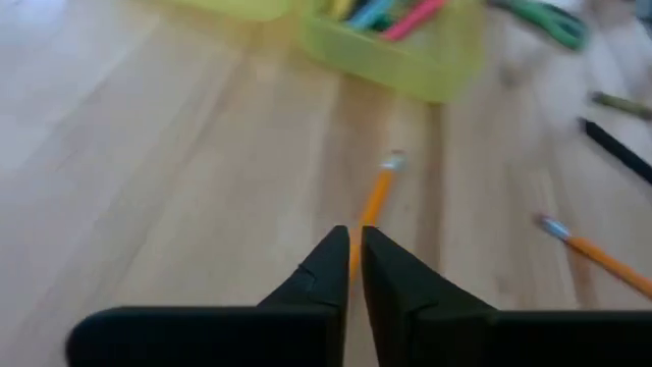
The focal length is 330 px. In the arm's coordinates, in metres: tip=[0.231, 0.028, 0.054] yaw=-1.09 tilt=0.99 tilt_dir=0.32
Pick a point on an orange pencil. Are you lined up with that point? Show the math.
Orange pencil: pixel (551, 225)
Spot straight below the gripper: (316, 303)
Error right in the image ≈ 0.164 m
Error up in the image ≈ 0.061 m
Image right, in the arm's axes = (cos(yaw), sin(yaw)) = (cos(-1.09), sin(-1.09)) = (0.462, -0.887)
Image up, in the arm's axes = (-sin(yaw), cos(yaw)) = (0.887, 0.462)
Move = error right × image right + error up × image up = 0.164 × (0.462, -0.887) + 0.061 × (0.887, 0.462) = (0.130, -0.117) m
Goal = tip + move = (0.231, 0.028) + (0.130, -0.117) = (0.361, -0.089) m
Distance to move = √(0.130² + (-0.117)²) = 0.175 m
Lined up (within 0.02 m)? 0.175 ≥ 0.02, so no
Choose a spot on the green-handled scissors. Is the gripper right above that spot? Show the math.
Green-handled scissors: pixel (546, 15)
Spot straight below the gripper: (316, 303)
Error right in the image ≈ 0.268 m
Error up in the image ≈ 0.344 m
Image right, in the arm's axes = (cos(yaw), sin(yaw)) = (cos(-1.09), sin(-1.09)) = (0.462, -0.887)
Image up, in the arm's axes = (-sin(yaw), cos(yaw)) = (0.887, 0.462)
Move = error right × image right + error up × image up = 0.268 × (0.462, -0.887) + 0.344 × (0.887, 0.462) = (0.429, -0.079) m
Goal = tip + move = (0.231, 0.028) + (0.429, -0.079) = (0.660, -0.051) m
Distance to move = √(0.429² + (-0.079)²) = 0.436 m
Lined up (within 0.02 m)? 0.436 ≥ 0.02, so no
